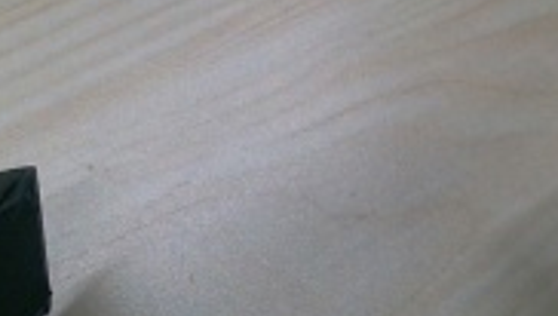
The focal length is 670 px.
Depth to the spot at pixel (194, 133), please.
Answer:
Approx. 118 millimeters
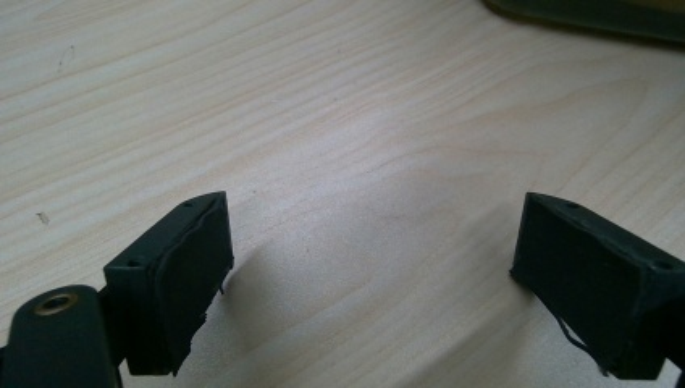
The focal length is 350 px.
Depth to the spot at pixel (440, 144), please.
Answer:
Approx. 122 millimeters
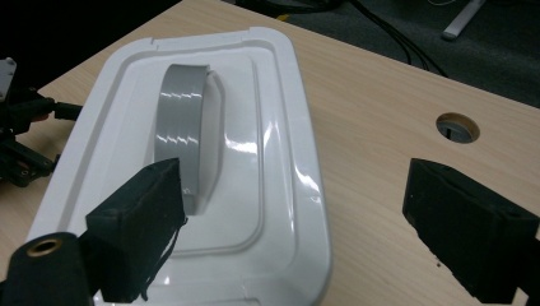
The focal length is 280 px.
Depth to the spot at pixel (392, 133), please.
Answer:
Approx. 346 millimeters
